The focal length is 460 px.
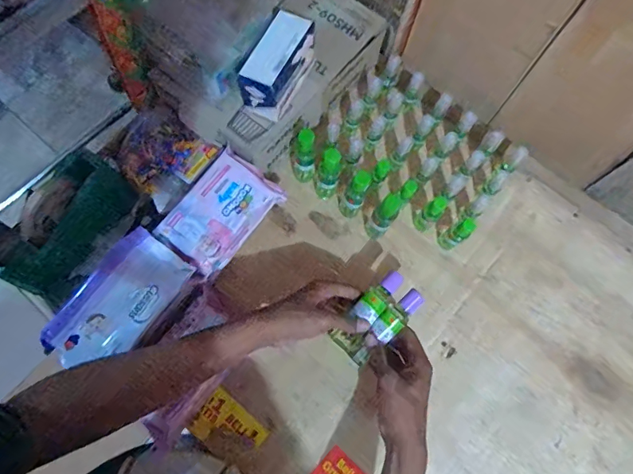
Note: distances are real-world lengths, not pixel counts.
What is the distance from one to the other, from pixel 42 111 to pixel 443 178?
0.555 metres

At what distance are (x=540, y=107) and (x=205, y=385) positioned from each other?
638mm

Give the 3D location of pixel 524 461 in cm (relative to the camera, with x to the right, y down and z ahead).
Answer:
(26.5, 28.8, 60.2)

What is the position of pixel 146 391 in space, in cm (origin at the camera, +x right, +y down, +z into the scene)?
(-17.3, 15.7, 45.7)

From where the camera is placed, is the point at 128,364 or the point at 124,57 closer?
the point at 128,364

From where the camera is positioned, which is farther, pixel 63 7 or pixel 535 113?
pixel 535 113

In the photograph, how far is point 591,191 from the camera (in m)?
0.772

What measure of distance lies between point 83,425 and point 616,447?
2.117 ft

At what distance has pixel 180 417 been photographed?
21.61 inches

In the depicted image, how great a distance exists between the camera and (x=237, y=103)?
63.3cm

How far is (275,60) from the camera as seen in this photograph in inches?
22.28

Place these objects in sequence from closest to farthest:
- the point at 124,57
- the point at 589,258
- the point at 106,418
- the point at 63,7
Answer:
the point at 106,418, the point at 63,7, the point at 124,57, the point at 589,258

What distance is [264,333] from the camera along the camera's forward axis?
0.506 m

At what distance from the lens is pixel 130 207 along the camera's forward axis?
64.8 cm

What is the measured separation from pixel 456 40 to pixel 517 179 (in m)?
0.233

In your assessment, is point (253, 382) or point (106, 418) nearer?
point (106, 418)

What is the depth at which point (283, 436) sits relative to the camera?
0.601m

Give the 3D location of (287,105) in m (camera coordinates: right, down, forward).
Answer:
(-0.040, -0.177, 0.616)

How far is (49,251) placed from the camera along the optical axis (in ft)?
1.958

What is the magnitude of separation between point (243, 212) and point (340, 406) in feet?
0.945

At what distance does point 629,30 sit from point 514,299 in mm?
364

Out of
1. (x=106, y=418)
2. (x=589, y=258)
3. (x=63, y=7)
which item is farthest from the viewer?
(x=589, y=258)

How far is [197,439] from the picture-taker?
596 millimetres
